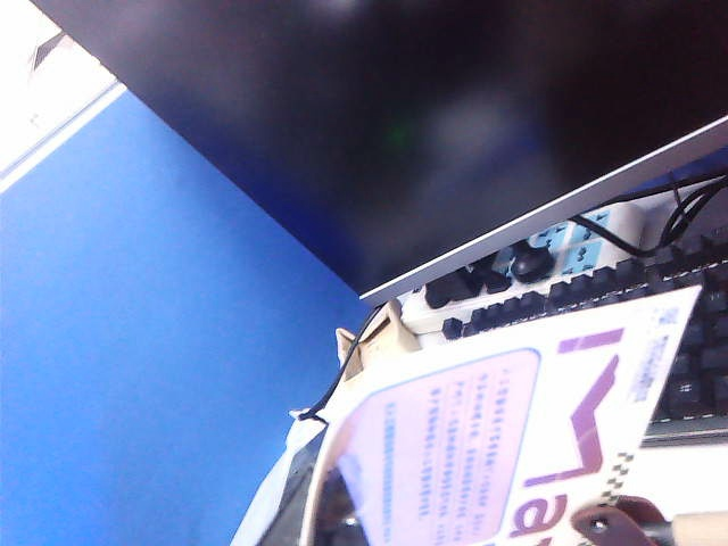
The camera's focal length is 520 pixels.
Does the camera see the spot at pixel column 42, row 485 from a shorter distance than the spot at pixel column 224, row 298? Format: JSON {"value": true}
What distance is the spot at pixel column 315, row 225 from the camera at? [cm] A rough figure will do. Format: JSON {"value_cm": 41}
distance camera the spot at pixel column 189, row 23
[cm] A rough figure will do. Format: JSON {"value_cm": 31}
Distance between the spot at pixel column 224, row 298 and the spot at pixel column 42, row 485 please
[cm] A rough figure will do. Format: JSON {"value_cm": 25}
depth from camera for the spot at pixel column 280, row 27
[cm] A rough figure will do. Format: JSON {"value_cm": 30}
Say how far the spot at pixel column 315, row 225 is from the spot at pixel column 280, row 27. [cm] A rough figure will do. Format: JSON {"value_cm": 15}
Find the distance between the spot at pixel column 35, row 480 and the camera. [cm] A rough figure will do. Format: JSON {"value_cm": 47}
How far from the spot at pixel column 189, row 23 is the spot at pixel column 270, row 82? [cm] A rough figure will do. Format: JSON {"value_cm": 6}
